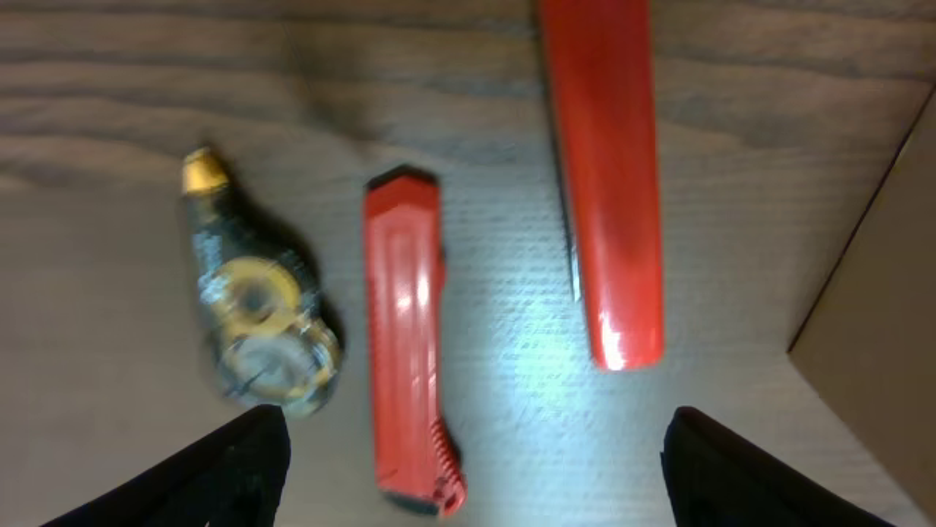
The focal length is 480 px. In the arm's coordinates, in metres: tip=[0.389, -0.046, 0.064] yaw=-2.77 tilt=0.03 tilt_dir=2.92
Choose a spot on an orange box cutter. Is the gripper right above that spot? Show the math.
Orange box cutter: at (595, 30)
Spot straight below the gripper: (463, 263)
Gap right in the image ≈ 0.027 m
Gap up in the image ≈ 0.073 m
Image right, in the arm's axes = (cos(yaw), sin(yaw)) = (cos(-2.77), sin(-2.77)) = (-0.932, -0.363)
Image up, in the arm's axes = (-sin(yaw), cos(yaw)) = (0.363, -0.932)
Move = gap right × image right + gap up × image up = 0.027 × (-0.932, -0.363) + 0.073 × (0.363, -0.932) = (0.001, -0.078) m
New position = tip + move = (0.389, -0.046) + (0.001, -0.078) = (0.390, -0.124) m
Distance to move = √(0.001² + (-0.078)²) = 0.078 m
Lined up (within 0.02 m)? 0.078 ≥ 0.02, so no
